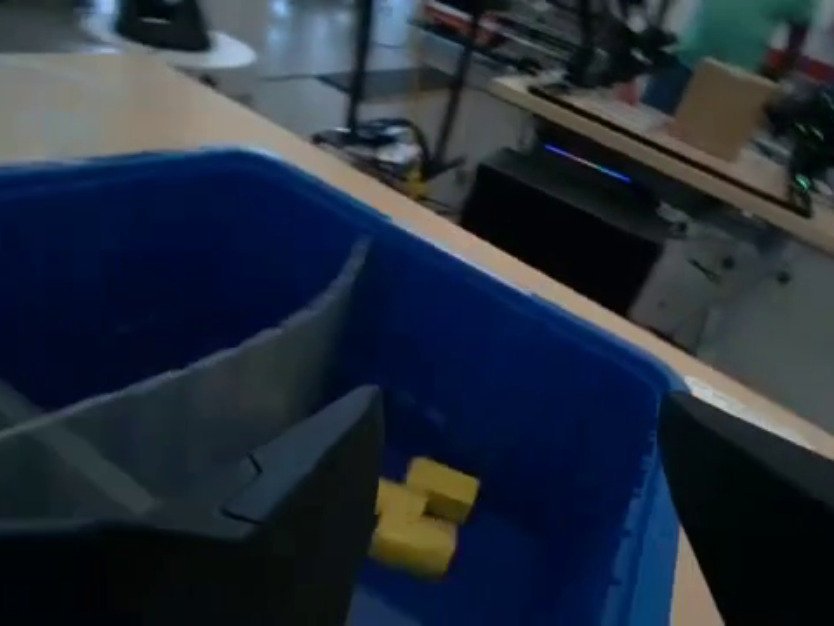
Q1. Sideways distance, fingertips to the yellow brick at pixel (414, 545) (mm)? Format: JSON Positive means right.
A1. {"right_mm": -49}

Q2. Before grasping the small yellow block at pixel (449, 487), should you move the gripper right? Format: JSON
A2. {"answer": false}

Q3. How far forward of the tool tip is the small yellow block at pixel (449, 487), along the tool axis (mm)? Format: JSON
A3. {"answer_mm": 271}

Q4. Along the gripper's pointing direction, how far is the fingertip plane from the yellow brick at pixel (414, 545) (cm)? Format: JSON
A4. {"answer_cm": 22.4}

